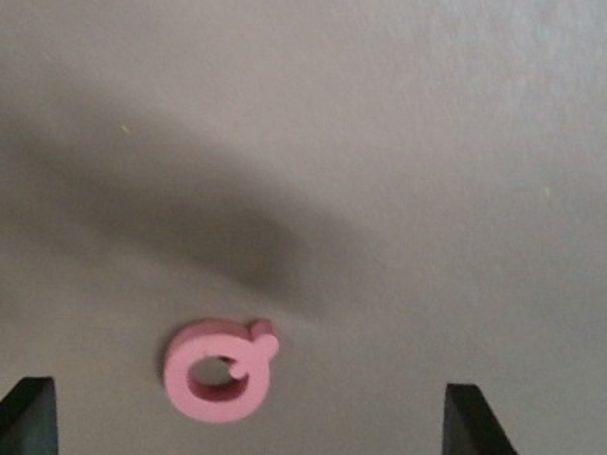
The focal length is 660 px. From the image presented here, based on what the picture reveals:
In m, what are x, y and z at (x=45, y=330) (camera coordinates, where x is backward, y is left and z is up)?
(-0.197, 0.077, -0.030)

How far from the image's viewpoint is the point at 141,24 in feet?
0.54

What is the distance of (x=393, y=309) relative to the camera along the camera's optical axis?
8.11 inches

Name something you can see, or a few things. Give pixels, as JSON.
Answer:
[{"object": "pink ring-shaped letter", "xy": [218, 370]}]

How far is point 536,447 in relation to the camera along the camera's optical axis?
0.23 m

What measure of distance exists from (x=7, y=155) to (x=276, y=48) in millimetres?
78

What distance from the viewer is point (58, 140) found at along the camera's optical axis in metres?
0.17

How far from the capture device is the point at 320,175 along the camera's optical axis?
18.5 centimetres

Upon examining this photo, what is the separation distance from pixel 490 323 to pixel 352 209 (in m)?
0.06

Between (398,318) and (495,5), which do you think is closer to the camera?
(495,5)

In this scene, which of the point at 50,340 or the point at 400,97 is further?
the point at 50,340

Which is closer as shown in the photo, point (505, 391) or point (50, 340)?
point (50, 340)

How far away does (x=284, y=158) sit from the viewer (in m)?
0.18

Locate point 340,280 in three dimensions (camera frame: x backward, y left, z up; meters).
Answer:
(-0.200, -0.011, -0.016)

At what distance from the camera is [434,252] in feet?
0.65

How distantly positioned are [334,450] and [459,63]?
0.13m

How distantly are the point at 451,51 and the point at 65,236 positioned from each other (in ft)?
0.39

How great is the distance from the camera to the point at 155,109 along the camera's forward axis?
0.17 m
